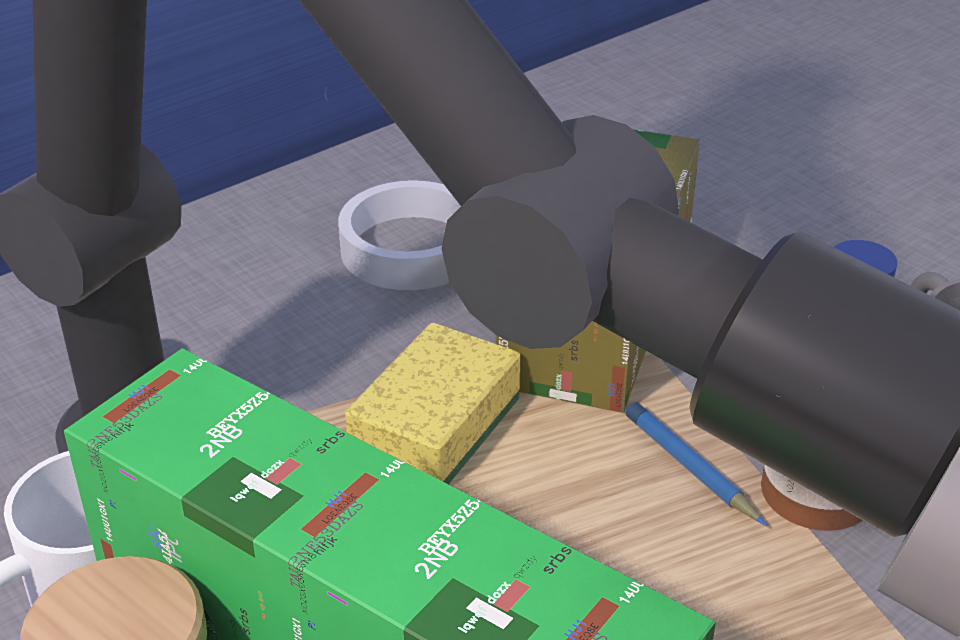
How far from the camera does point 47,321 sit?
83.5cm

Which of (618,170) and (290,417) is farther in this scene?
(290,417)

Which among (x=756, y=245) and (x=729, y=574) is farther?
(x=756, y=245)

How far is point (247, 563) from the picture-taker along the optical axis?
469mm

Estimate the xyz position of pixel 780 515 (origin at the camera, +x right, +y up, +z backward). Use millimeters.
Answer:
(154, -100, -701)

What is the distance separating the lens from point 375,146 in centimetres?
100.1

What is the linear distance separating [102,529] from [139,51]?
19.4 cm

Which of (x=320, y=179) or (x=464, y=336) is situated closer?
(x=464, y=336)

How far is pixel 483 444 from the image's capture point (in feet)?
2.44

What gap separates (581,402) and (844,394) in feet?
1.20

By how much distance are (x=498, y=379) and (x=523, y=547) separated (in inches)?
11.25

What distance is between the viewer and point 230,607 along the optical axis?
1.621ft

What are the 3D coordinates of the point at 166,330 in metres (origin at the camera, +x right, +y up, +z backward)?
(-0.189, -0.006, -0.827)

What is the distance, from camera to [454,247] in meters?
0.46

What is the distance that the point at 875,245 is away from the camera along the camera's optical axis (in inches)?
24.96

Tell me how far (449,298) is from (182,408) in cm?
35.5

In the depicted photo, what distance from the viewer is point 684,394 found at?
0.78m
